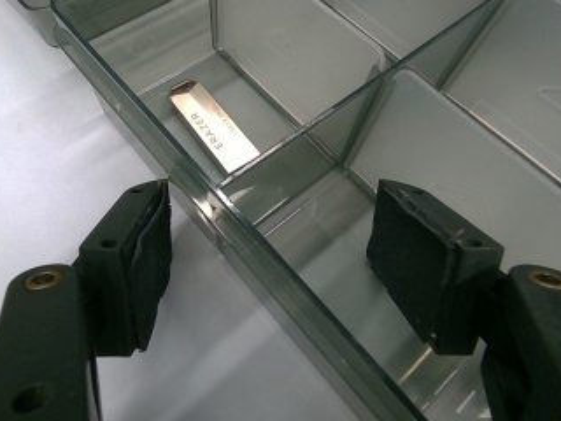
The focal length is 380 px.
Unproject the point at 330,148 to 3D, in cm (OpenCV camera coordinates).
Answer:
(1.3, -1.6, 10.2)

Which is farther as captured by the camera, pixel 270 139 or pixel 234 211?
pixel 270 139

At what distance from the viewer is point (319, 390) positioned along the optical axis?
0.094m

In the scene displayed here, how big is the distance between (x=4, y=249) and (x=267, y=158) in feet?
0.265

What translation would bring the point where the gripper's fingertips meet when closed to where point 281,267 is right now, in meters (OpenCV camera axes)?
(-0.001, 0.003, -0.051)

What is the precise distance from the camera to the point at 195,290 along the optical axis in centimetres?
10.1

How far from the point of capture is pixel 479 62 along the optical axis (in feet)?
0.395

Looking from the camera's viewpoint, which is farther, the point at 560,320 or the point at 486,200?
the point at 486,200

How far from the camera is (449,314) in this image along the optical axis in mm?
69

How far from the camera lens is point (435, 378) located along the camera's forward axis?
0.099 meters

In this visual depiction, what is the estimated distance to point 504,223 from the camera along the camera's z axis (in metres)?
0.086

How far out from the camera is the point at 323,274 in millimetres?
106

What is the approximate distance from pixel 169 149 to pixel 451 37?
0.250 ft

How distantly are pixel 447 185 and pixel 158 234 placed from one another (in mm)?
67

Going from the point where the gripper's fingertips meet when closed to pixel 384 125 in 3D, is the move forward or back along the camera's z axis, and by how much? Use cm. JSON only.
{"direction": "back", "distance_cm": 1.7}

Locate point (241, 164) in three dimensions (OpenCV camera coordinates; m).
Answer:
(-0.012, -0.014, 0.112)

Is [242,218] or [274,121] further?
[274,121]

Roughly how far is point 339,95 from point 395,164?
0.077 feet

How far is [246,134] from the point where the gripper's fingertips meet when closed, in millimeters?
35

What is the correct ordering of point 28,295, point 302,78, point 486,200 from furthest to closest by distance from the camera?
point 302,78 > point 486,200 > point 28,295

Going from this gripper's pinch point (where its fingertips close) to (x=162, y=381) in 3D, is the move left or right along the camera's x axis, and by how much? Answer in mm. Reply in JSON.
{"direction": "left", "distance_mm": 30}

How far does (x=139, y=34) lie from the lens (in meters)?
0.136

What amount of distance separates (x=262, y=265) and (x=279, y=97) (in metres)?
0.076

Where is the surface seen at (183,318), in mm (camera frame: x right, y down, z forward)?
(-25, 28, 97)

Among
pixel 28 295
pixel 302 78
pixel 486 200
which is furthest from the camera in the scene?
pixel 302 78

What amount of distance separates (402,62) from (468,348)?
60 mm

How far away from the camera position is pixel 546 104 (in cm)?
11.4
